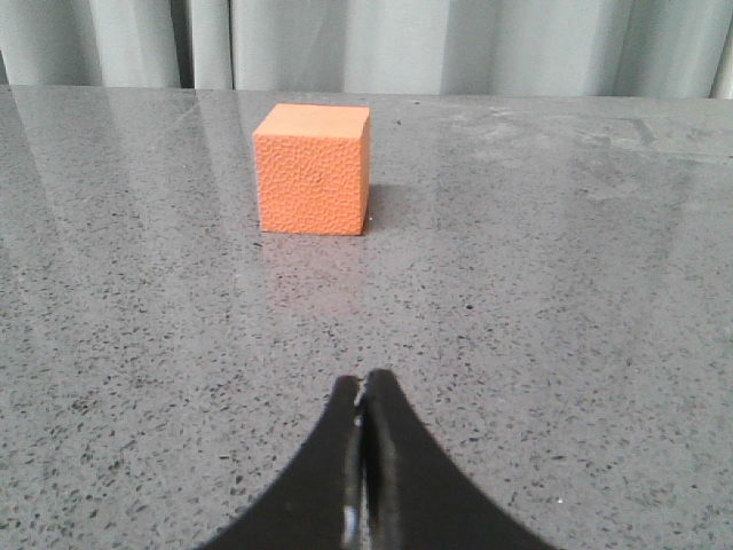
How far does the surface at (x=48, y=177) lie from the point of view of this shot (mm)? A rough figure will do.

Approx. 404 millimeters.

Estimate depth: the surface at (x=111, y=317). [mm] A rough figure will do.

Approx. 259 millimeters.

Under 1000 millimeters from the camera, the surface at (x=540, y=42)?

Yes.

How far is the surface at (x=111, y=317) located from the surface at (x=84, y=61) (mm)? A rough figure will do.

Approx. 526 millimeters.

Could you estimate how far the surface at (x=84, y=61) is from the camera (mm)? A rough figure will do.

Approx. 664 millimeters.

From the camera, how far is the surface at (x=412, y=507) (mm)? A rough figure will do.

Approx. 69 millimeters.

